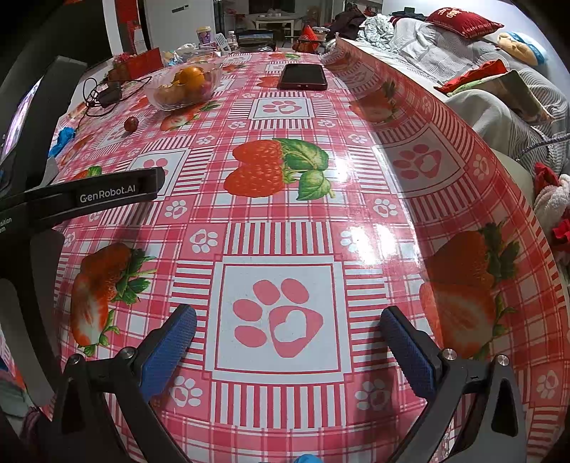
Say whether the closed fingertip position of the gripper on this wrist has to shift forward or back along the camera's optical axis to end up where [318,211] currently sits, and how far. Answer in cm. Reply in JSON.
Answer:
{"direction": "forward", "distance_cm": 1.9}

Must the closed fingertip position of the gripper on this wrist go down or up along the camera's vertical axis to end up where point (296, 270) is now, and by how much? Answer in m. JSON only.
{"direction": "up", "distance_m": 0.021}

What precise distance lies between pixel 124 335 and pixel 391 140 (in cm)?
27.7

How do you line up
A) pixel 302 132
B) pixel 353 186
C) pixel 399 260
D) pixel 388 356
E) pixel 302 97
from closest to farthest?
1. pixel 388 356
2. pixel 399 260
3. pixel 353 186
4. pixel 302 132
5. pixel 302 97

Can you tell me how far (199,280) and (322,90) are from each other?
0.313 meters

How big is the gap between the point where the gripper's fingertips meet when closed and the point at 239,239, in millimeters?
50

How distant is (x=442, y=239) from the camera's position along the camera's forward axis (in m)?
0.126

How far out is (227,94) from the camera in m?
0.264

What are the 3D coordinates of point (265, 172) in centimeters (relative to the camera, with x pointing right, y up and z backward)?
(-1.7, 5.7, -16.9)

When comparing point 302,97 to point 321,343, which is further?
point 302,97

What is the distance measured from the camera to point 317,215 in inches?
5.76

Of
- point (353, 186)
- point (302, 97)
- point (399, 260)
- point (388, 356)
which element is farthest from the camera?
point (302, 97)

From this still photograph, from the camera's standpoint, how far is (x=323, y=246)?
134mm

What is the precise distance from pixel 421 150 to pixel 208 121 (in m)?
0.230

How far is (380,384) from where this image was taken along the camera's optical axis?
0.293 ft

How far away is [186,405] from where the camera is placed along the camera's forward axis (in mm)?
82

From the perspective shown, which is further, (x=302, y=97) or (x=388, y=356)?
(x=302, y=97)

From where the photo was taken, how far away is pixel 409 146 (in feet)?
0.566

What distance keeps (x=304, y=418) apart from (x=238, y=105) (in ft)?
1.037

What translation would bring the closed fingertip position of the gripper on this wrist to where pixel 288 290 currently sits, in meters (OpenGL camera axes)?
(0.000, 0.010, 0.010)

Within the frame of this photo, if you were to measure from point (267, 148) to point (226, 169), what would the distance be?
4.4cm

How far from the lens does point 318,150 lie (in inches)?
7.25

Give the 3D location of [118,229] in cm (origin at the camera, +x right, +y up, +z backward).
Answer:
(-13.6, 1.1, -13.8)

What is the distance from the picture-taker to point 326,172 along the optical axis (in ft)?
0.552

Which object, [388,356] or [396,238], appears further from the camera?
[396,238]

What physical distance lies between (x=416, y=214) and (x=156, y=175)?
6.94 inches

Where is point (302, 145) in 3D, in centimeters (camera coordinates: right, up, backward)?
(1.4, 9.0, -18.8)
